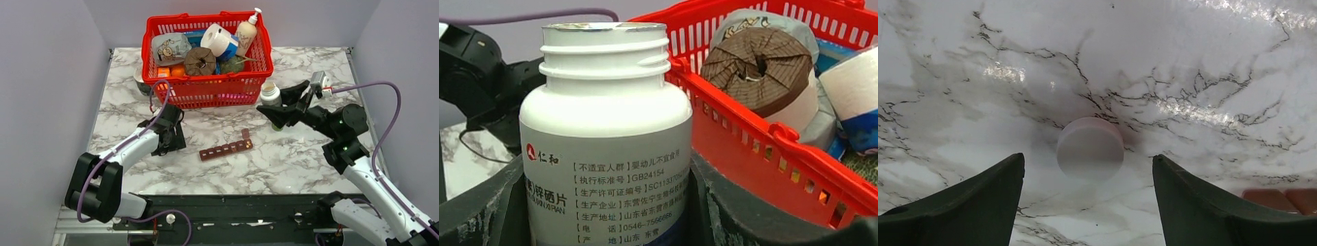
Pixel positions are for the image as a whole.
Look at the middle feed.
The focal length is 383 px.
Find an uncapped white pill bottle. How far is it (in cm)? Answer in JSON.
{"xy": [605, 192], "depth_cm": 9.5}
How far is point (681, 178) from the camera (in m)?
0.107
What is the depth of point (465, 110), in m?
0.394
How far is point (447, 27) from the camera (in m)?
0.392
